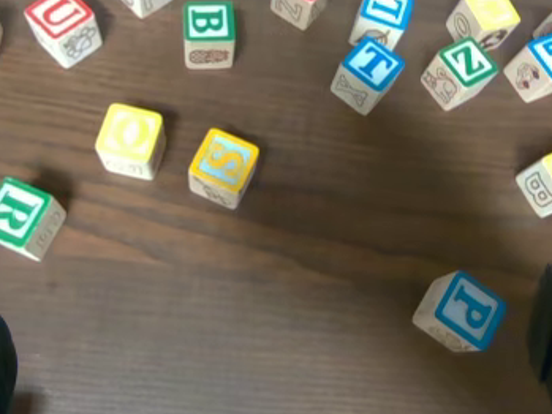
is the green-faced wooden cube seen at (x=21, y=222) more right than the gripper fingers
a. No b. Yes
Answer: a. No
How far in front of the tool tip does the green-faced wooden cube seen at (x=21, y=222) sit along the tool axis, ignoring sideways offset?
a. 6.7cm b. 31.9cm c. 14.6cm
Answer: c. 14.6cm
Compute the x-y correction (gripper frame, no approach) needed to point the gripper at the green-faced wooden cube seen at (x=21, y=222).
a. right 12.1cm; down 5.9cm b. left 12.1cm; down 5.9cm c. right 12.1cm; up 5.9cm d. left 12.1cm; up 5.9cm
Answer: b. left 12.1cm; down 5.9cm
